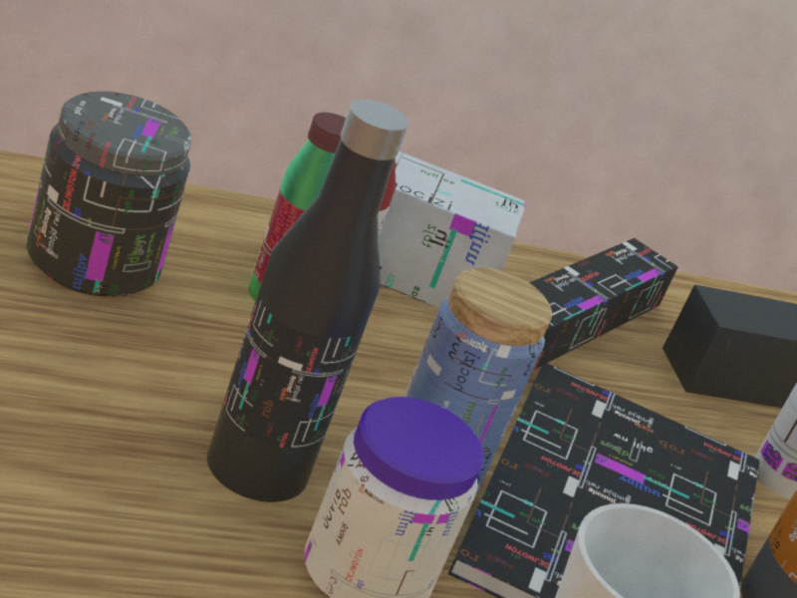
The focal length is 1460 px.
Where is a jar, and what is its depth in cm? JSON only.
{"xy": [109, 193], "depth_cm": 87.7}
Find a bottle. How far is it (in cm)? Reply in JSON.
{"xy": [308, 319], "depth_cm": 74.7}
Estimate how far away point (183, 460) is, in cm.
81.9
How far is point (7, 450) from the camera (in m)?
0.780
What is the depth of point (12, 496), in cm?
75.3
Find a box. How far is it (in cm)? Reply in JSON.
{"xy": [601, 295], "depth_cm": 105.3}
